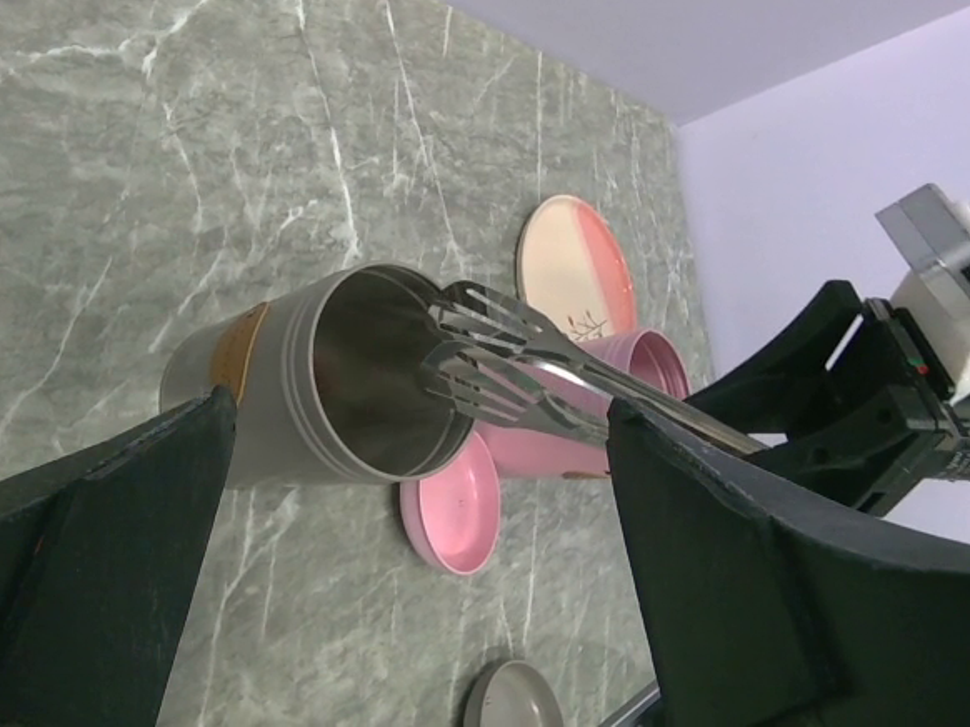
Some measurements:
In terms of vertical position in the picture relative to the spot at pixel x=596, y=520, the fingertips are further up.
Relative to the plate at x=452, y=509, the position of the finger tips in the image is higher.
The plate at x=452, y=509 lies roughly 38.4 cm from the fingertips.
